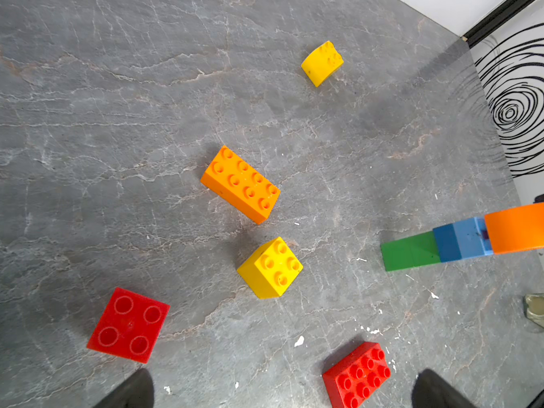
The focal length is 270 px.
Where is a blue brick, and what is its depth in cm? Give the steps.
Position in the image: (445, 236)
Edge pixels: (442, 226), (451, 260)
Size in pixels = √((451 - 442)² + (260 - 226)²) = 35 px
Real size ≈ 3.0 cm
Depth = focal length × real size / size in pixels = 270 × 3.0 / 35 = 23.1 cm
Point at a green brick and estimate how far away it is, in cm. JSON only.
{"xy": [407, 253], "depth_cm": 29.6}
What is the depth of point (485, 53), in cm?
69.0
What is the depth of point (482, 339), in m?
0.394
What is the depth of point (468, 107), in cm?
58.2
